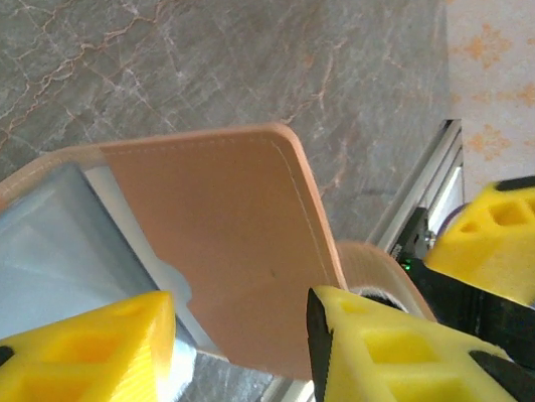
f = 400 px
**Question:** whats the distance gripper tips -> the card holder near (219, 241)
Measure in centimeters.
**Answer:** 2.2

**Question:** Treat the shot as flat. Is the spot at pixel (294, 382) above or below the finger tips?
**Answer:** below

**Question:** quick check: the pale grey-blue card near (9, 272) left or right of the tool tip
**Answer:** left

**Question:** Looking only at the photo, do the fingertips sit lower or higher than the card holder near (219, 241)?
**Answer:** lower

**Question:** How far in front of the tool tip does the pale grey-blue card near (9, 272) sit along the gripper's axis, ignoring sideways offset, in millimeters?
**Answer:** 22

